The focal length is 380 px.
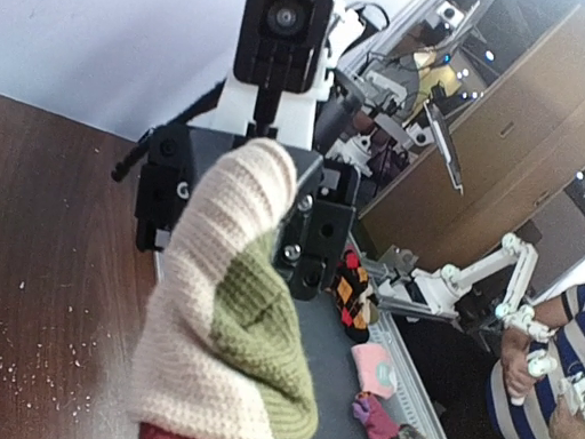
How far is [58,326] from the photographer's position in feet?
1.190

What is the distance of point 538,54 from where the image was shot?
2143 mm

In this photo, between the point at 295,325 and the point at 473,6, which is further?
the point at 473,6

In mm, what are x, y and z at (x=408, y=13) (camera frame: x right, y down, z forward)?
(243, -438, 713)

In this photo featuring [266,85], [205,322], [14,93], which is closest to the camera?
[205,322]

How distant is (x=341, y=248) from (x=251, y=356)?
0.112 metres

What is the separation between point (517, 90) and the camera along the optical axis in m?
2.285

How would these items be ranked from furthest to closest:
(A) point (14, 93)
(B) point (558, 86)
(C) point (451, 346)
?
(B) point (558, 86)
(C) point (451, 346)
(A) point (14, 93)

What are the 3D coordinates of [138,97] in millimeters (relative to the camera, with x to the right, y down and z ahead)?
(-298, -241, 688)

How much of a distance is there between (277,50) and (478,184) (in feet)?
8.841

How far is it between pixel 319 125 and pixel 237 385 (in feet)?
0.622

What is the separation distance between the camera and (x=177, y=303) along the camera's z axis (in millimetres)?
79

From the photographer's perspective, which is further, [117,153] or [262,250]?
[117,153]

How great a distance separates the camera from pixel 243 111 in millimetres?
170

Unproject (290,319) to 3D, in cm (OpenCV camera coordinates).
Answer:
(0.0, 2.3, 8.7)

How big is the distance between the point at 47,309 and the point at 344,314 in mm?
530

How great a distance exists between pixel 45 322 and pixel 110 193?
25.5cm

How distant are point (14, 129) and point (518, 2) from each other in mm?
4789

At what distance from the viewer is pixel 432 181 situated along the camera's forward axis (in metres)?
2.736

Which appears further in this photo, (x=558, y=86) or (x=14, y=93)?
(x=558, y=86)

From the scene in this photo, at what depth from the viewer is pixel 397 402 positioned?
0.652 m

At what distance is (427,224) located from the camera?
271.6cm

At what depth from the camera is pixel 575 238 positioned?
2.981 m
